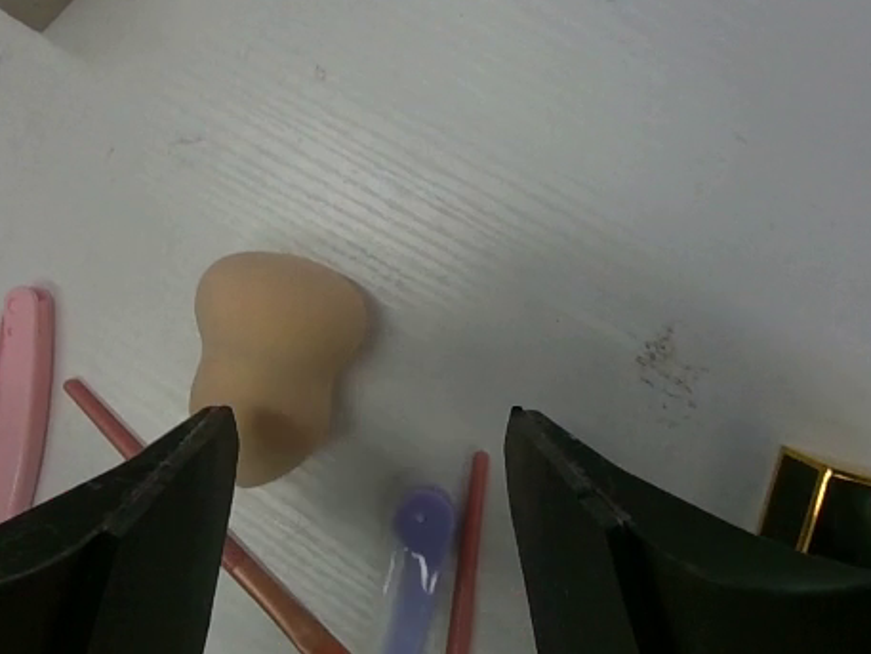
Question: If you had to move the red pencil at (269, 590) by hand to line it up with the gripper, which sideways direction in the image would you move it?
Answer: Right

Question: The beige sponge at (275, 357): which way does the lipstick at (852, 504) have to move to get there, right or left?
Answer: Left

